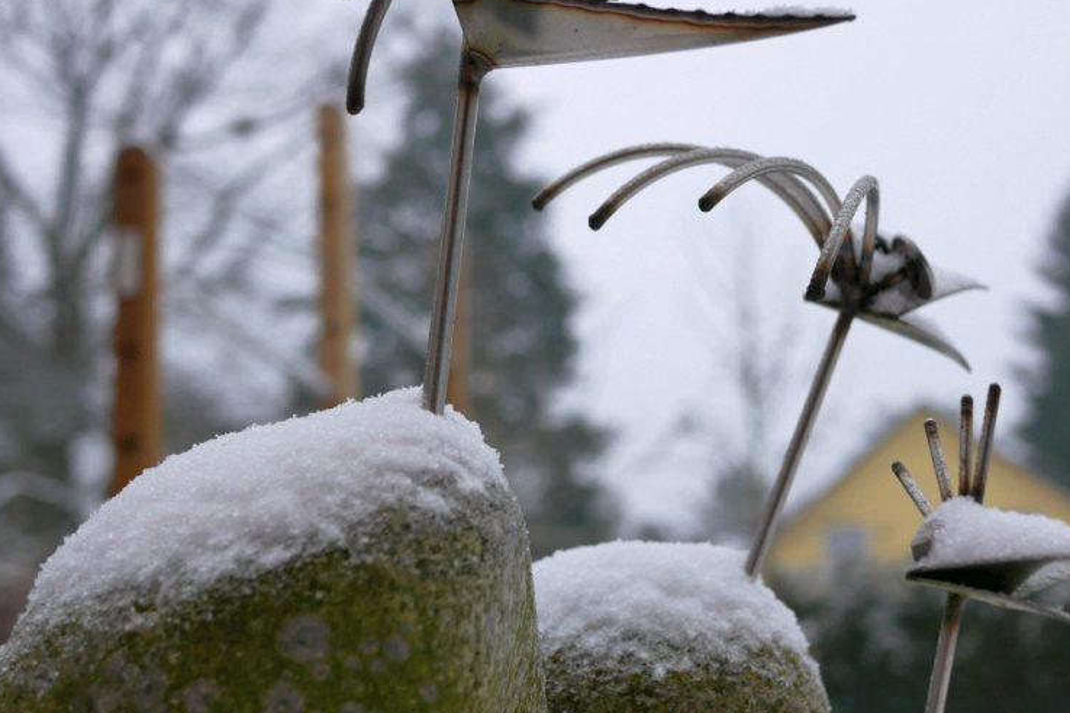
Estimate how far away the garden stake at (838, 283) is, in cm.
65.1
